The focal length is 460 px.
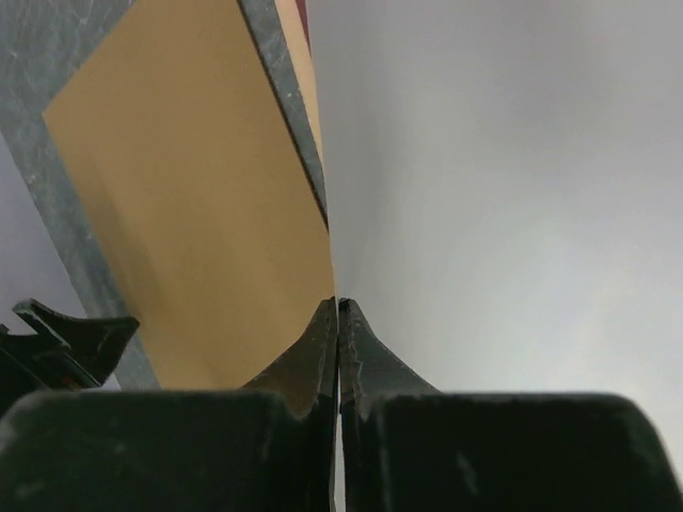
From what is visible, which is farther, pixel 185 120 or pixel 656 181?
pixel 185 120

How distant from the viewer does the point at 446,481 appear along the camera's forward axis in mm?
30

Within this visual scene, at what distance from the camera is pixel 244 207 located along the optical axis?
0.38m

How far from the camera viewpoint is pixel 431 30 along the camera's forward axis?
0.24m

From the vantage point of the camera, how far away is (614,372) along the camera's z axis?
25.0 cm

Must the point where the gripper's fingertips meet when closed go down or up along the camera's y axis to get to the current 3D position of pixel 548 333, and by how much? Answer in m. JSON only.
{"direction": "down", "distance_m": 0.027}

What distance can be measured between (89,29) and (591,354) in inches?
19.10

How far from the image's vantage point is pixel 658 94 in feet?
0.68

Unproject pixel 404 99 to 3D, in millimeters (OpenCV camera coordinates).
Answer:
(35, -85, 251)

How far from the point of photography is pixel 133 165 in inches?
17.40

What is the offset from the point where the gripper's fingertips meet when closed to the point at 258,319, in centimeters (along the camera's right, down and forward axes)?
(-7.1, 3.8, 25.4)

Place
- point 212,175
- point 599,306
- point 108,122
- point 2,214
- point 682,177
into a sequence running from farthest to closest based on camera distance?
point 2,214, point 108,122, point 212,175, point 599,306, point 682,177

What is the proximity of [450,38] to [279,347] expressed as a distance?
0.27 meters

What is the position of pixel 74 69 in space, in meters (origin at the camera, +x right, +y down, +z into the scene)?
(-0.263, -0.183, 0.453)

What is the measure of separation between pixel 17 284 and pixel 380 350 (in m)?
0.67

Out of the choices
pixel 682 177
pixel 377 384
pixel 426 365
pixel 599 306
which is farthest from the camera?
pixel 426 365

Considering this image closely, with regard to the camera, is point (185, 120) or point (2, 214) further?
point (2, 214)

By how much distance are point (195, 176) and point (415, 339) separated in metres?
0.24

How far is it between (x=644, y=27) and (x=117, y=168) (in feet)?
1.44

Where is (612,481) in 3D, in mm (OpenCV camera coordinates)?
(18, 15, 30)

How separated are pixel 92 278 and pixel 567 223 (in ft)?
1.70

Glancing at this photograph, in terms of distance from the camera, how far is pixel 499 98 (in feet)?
0.77

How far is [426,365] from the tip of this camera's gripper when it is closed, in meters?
0.15

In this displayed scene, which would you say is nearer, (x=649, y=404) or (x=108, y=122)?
(x=649, y=404)

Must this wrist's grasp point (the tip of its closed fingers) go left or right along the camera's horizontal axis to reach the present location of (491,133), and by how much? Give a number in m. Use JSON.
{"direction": "right", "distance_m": 0.079}

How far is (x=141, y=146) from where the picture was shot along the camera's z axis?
16.82 inches

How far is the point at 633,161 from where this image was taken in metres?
0.22
